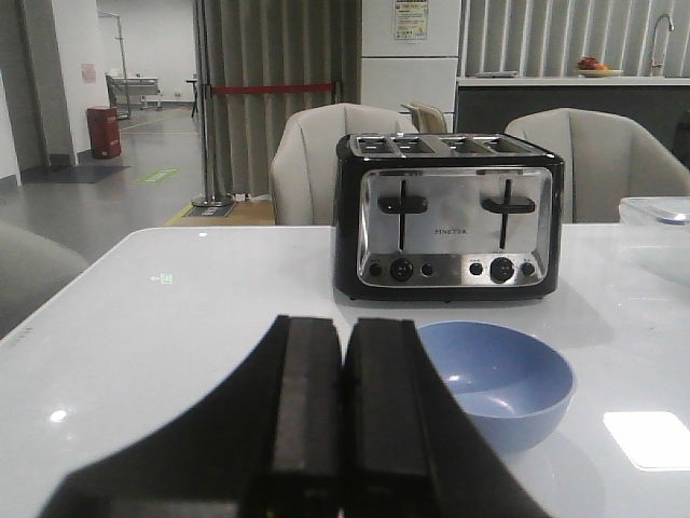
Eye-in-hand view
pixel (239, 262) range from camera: 762 millimetres
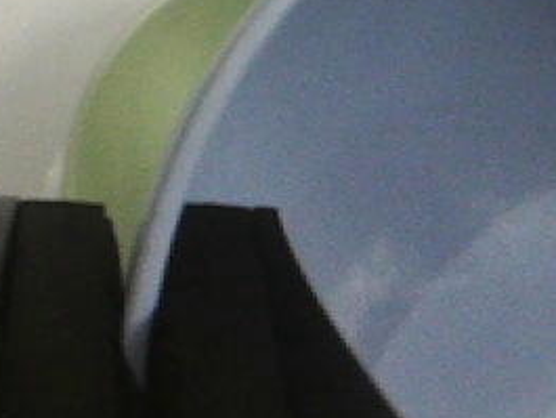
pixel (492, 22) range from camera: 154 millimetres
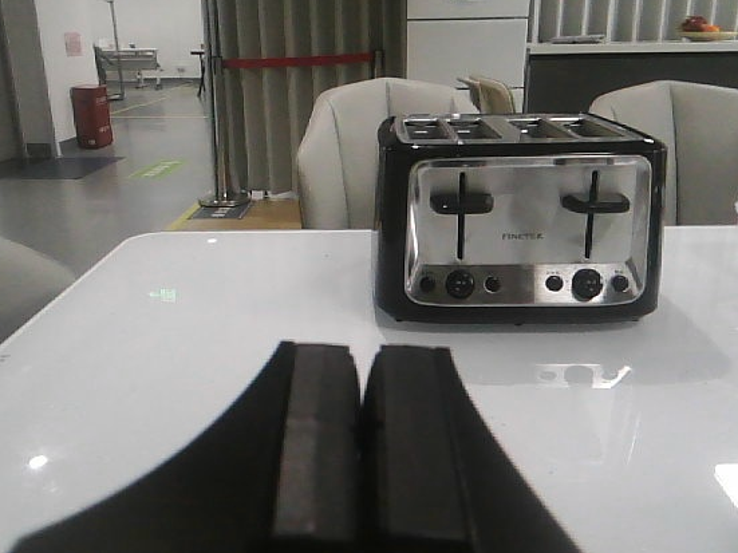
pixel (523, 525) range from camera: 73 millimetres
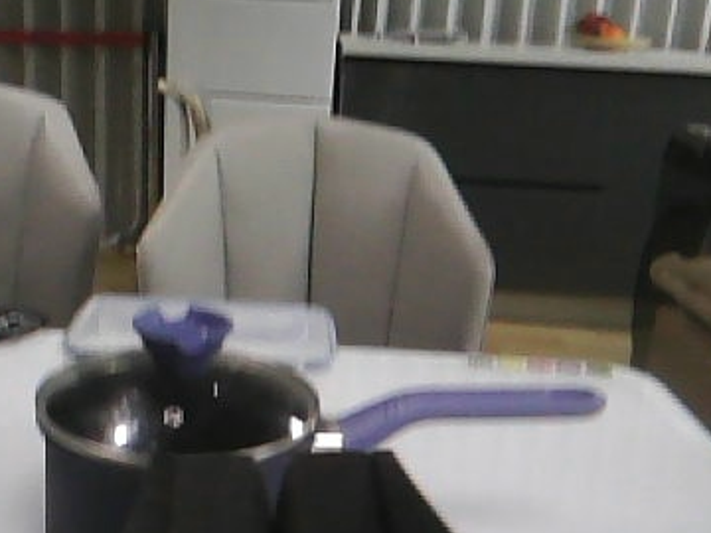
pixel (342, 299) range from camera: 1394 millimetres
